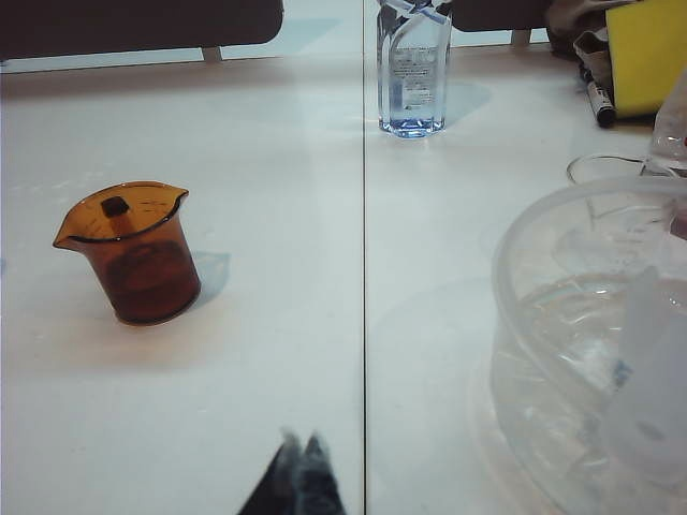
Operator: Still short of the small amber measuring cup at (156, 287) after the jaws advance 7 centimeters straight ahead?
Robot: yes
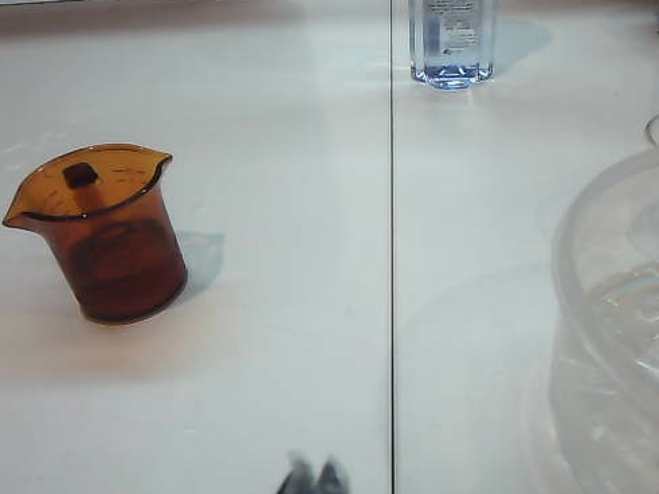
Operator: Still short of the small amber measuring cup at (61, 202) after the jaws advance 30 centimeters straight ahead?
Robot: no
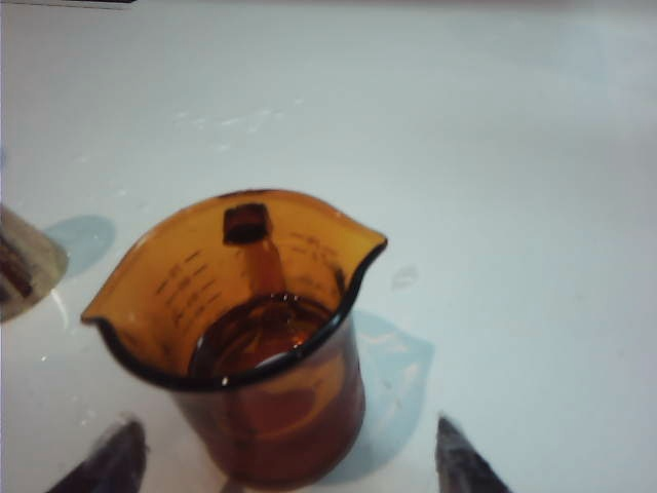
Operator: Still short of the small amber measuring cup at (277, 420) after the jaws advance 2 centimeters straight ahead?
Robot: no
